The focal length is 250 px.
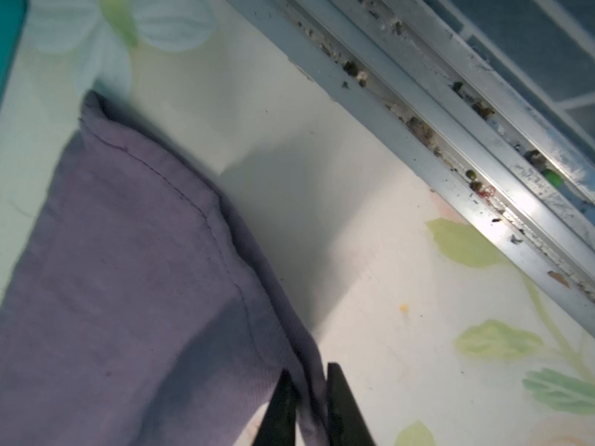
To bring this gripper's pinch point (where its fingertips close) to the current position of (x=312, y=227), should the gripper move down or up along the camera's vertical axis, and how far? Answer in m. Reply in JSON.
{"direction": "up", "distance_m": 0.051}

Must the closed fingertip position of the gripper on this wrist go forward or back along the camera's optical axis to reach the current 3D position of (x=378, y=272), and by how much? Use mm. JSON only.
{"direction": "forward", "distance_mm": 43}

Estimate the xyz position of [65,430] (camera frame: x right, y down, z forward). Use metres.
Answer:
(-0.160, 0.134, 0.175)

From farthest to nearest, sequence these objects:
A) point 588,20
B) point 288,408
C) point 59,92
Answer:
point 59,92
point 588,20
point 288,408

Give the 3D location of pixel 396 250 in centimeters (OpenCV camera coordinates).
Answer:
(5.4, 1.4, 13.2)

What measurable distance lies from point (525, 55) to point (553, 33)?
0.02 m

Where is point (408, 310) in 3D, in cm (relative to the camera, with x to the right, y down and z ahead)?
(6.2, 4.6, 13.6)

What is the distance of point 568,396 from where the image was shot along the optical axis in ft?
0.42

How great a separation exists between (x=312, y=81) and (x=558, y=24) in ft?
0.35

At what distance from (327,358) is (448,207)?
0.348 ft

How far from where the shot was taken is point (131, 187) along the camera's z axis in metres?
0.14

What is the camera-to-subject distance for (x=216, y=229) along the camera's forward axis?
13.5 centimetres

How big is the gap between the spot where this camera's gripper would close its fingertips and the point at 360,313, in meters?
0.06

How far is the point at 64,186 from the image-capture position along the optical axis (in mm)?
149

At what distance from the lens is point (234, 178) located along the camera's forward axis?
14.0cm

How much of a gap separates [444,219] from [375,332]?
70 millimetres

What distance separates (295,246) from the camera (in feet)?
0.46

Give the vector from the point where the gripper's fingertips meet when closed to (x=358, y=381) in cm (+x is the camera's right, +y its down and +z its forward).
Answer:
(3.4, 3.7, 5.5)

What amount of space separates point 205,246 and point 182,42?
0.325 feet

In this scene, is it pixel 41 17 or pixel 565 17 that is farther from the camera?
pixel 41 17

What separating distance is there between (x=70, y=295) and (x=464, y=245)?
0.23m

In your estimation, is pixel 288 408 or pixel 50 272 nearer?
pixel 288 408

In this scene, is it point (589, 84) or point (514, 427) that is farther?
point (514, 427)

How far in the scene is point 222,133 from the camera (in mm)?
137

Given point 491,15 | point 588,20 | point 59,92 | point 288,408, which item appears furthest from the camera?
point 59,92

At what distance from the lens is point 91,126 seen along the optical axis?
0.14 m

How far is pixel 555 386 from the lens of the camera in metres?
0.13
